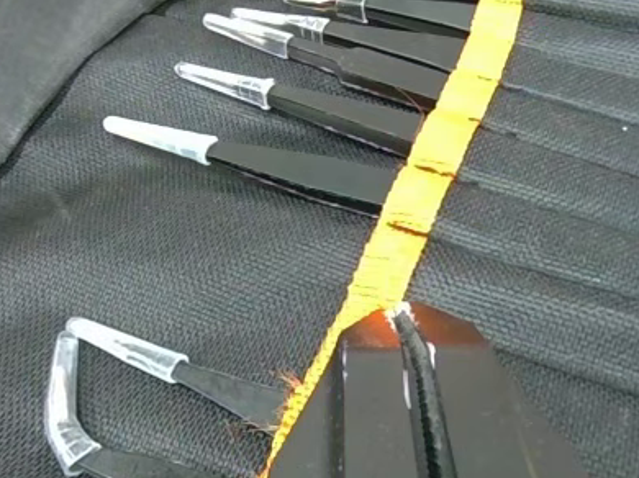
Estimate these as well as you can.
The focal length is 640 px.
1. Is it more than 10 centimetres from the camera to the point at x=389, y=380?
no
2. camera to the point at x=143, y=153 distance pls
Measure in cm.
about 14.3 centimetres
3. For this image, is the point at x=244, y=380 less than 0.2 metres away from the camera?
yes
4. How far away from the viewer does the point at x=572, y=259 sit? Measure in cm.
about 11.0 centimetres
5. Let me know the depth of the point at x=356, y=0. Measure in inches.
about 6.5 inches
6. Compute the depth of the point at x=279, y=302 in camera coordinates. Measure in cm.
about 11.4 centimetres
